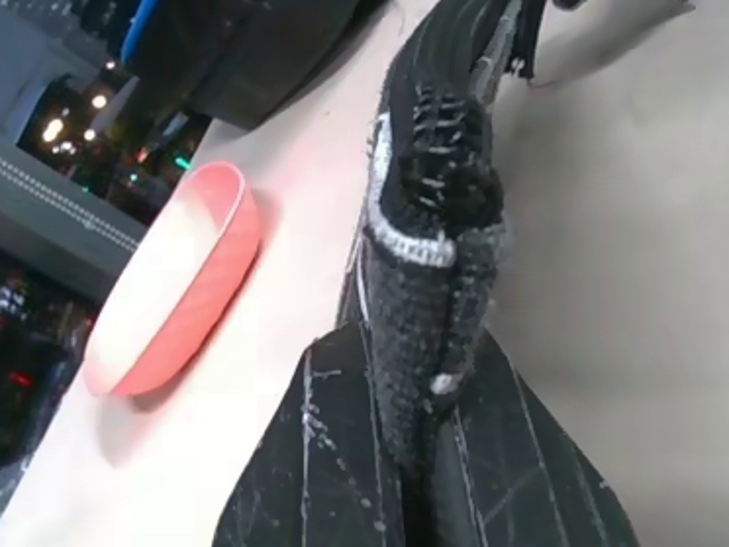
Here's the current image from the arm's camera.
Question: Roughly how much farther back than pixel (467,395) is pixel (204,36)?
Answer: ~15.7 inches

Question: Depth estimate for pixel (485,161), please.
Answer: ~2.6 inches

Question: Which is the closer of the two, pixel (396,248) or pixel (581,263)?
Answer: pixel (396,248)

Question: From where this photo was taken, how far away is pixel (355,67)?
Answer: ~18.4 inches

